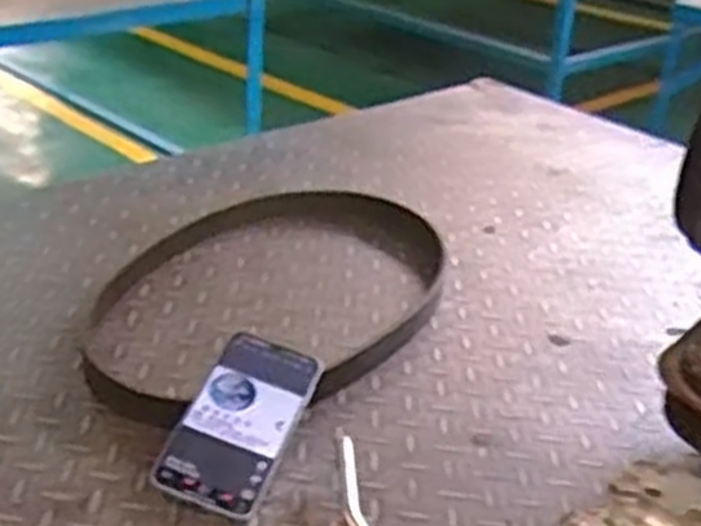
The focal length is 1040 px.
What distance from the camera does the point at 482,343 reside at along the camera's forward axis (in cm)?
90.1

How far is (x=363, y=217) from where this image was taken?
3.577 ft

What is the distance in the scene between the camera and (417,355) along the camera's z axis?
2.858 feet

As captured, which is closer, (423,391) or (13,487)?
(13,487)

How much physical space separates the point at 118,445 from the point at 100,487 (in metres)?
0.047

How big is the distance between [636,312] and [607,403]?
0.480 feet

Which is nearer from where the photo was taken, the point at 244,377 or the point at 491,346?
the point at 244,377

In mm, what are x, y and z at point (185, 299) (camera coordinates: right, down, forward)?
(-144, 32, 903)

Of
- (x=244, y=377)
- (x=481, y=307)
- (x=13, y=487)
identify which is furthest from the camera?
(x=481, y=307)

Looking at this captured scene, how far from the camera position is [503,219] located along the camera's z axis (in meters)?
1.094

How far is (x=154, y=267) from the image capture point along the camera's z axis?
0.939 meters

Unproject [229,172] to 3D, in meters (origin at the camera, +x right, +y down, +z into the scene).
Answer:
(-0.127, -0.095, 1.095)

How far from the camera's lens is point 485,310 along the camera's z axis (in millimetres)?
949

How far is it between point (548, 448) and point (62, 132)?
2.102m

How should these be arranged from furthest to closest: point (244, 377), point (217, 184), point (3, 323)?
point (217, 184) → point (3, 323) → point (244, 377)

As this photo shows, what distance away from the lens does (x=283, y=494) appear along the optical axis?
715 mm

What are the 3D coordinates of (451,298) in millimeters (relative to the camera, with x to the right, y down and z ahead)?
(92, 33, 952)

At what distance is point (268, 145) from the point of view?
3.742ft

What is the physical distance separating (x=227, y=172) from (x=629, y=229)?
415 millimetres

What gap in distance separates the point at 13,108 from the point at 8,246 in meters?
1.708

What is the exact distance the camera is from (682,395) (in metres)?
0.744

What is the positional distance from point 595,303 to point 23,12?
104.6 cm

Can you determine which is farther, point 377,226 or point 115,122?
point 115,122
